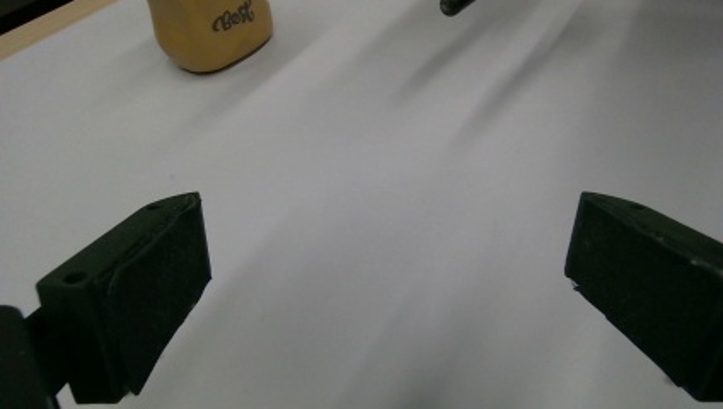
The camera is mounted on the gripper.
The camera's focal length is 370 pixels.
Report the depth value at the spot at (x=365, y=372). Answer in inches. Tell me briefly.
6 inches from the camera.
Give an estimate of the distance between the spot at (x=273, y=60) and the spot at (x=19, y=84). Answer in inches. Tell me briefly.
They're about 8 inches apart.
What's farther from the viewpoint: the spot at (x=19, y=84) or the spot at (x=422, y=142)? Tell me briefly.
The more distant is the spot at (x=19, y=84).
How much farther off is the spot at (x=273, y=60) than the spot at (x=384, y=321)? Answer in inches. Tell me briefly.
5 inches farther.
